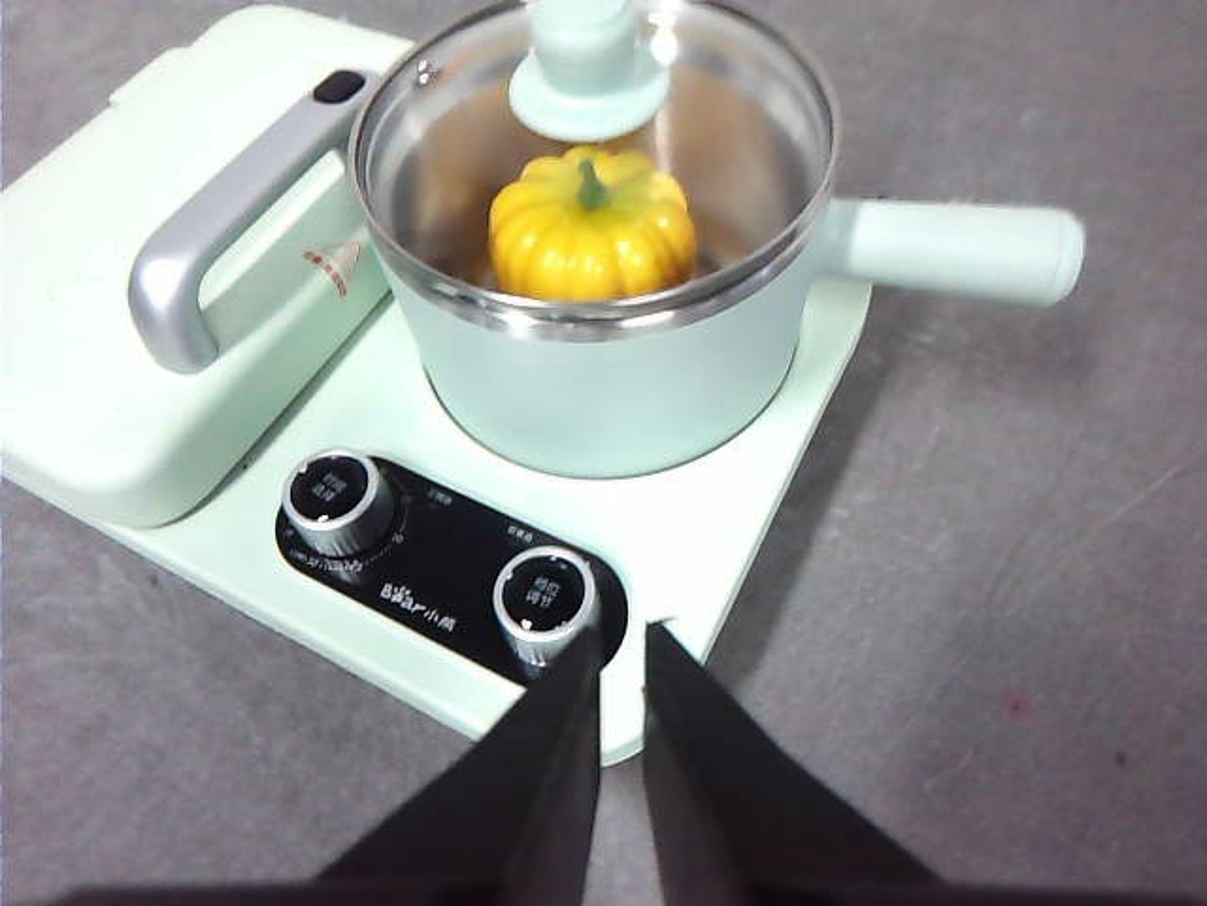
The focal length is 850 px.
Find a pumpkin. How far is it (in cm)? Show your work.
Position in the image: (589, 225)
Edge pixels: (489, 223), (693, 223)
Size in the image = 693 - 489 = 204 px
Physical size ≈ 7.7 cm
Depth = focal length × physical size / size in the image = 850 × 7.7 / 204 = 32.1 cm
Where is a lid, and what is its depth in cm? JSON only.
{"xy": [595, 85], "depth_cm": 25.1}
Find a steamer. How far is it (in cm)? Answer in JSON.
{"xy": [604, 378], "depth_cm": 26.0}
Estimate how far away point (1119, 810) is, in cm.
29.3
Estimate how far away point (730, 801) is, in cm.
7.7
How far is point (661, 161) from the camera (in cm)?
32.3
